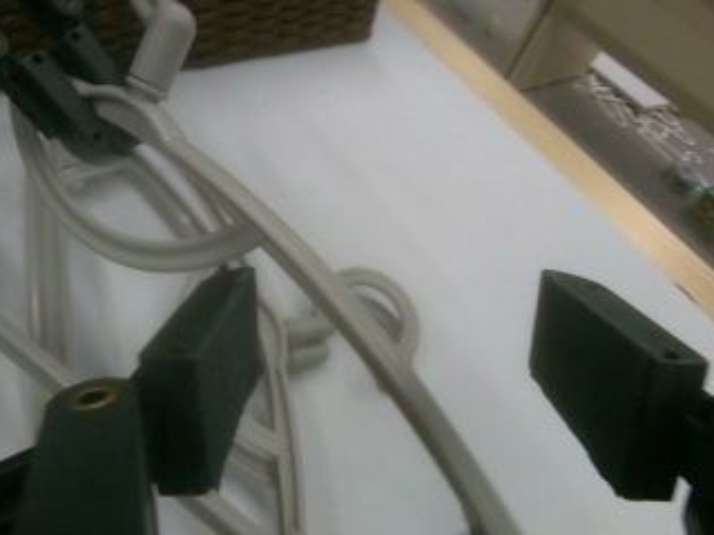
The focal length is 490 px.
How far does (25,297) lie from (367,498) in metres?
0.203

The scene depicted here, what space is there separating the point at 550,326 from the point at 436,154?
342 millimetres

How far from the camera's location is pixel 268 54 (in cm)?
43.2

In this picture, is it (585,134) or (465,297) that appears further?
(585,134)

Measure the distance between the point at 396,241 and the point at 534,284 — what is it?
0.109m

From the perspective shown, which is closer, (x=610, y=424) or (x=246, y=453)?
(x=610, y=424)

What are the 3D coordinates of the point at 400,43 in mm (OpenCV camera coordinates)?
(46, -237, 512)

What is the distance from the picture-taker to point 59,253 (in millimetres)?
263

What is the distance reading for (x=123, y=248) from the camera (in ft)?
0.519

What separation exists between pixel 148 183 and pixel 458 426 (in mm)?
244

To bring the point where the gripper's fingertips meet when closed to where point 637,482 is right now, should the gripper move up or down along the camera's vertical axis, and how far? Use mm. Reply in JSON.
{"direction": "down", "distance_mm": 26}

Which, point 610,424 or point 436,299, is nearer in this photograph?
point 610,424

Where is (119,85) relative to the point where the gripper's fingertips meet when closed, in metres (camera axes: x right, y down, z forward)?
(-0.089, -0.069, 0.051)

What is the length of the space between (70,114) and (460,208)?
0.949 ft

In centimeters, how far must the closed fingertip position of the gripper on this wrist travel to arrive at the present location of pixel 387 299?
20.3

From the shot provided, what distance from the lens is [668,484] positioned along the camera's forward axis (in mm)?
73

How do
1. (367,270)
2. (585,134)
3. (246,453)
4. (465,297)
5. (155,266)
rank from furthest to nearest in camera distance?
(585,134), (465,297), (367,270), (246,453), (155,266)

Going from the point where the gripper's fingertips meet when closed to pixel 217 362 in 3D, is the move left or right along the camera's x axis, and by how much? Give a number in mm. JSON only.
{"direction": "left", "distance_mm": 29}

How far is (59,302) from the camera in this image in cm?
24.9

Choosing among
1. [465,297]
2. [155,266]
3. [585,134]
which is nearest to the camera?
[155,266]

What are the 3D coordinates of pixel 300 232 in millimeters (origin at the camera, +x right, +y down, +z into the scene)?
(-38, -23, 326)

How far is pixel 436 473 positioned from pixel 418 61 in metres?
0.405

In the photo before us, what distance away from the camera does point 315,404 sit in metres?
0.260

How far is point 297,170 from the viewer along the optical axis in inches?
14.15

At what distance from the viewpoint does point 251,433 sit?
0.217m

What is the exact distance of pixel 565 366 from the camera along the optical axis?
89 mm

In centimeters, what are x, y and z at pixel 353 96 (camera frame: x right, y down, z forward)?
(-0.3, -15.2, 43.3)
